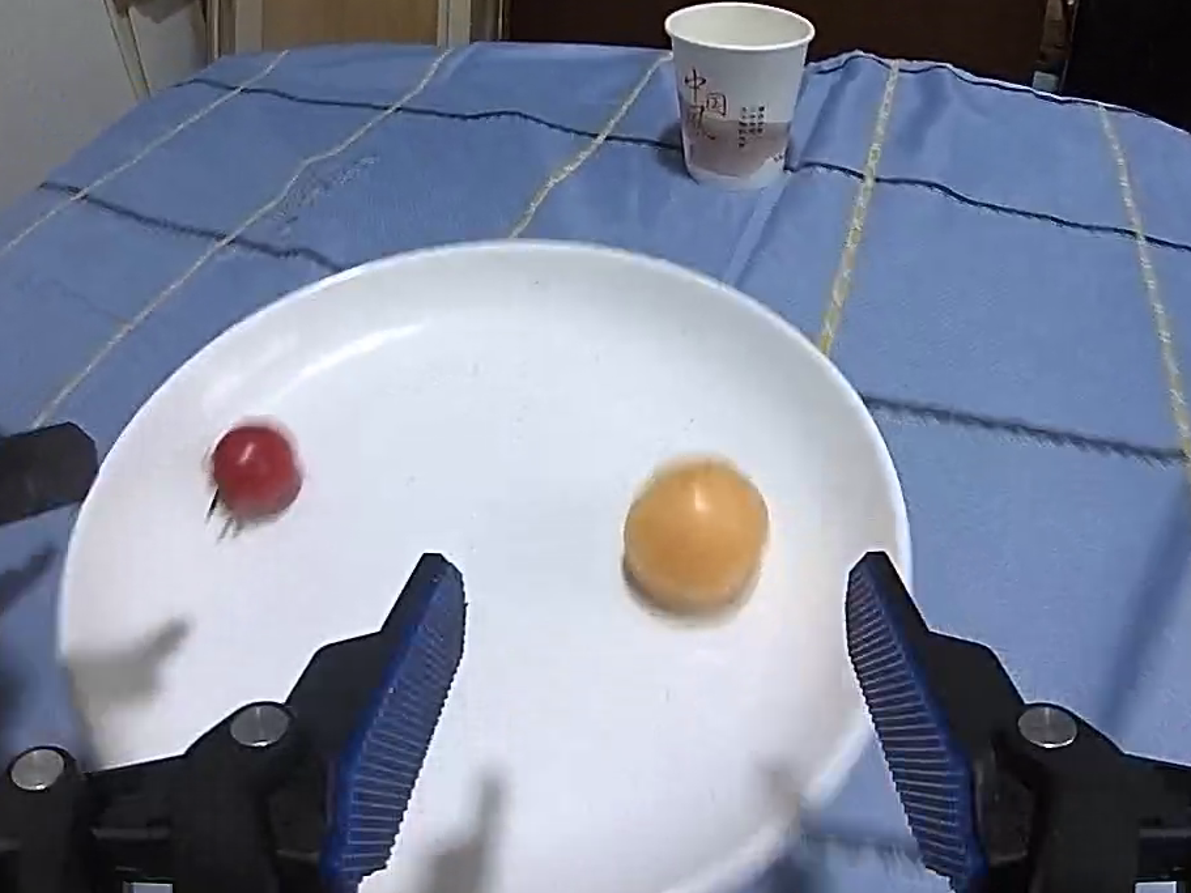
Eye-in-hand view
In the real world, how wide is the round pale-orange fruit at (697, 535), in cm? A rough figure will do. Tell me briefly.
Maybe 4 cm.
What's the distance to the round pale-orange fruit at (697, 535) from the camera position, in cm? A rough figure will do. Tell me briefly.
Estimated at 21 cm.
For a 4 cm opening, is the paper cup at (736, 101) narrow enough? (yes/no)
no
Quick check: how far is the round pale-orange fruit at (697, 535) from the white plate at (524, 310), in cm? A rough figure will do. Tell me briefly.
Estimated: 13 cm.
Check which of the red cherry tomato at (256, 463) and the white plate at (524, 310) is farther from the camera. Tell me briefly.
Probably the white plate.
